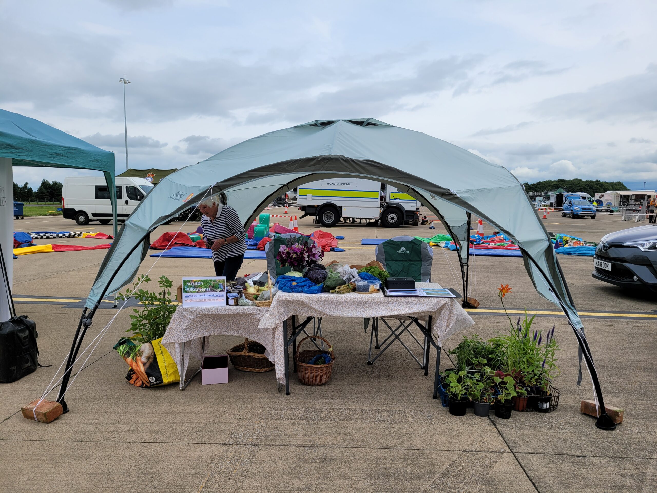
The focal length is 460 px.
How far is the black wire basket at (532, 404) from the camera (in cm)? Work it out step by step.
Endpoints: (528, 398), (559, 398)
Real span ≈ 24.1 cm
Span in pixels = 559 - 528 = 31 px
Distance from the camera = focal length * real span / span in pixels = 460 * 24.1 / 31 = 357.6 cm
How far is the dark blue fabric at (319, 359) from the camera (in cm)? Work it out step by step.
Endpoints: (307, 363), (331, 359)
Real span ≈ 22.3 cm
Span in pixels = sqrt((331 - 307)^2 + (363 - 359)^2) = 24 px
Distance from the camera = focal length * real span / span in pixels = 460 * 22.3 / 24 = 427.4 cm
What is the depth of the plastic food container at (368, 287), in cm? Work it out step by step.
Endpoints: (356, 284), (381, 284)
Real span ≈ 21.6 cm
Span in pixels = 381 - 356 = 25 px
Distance from the camera = focal length * real span / span in pixels = 460 * 21.6 / 25 = 397.4 cm
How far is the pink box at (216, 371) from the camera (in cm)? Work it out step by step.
Endpoints: (214, 355), (214, 383)
Real span ≈ 25.4 cm
Span in pixels = 383 - 355 = 28 px
Distance from the camera = focal length * real span / span in pixels = 460 * 25.4 / 28 = 417.3 cm
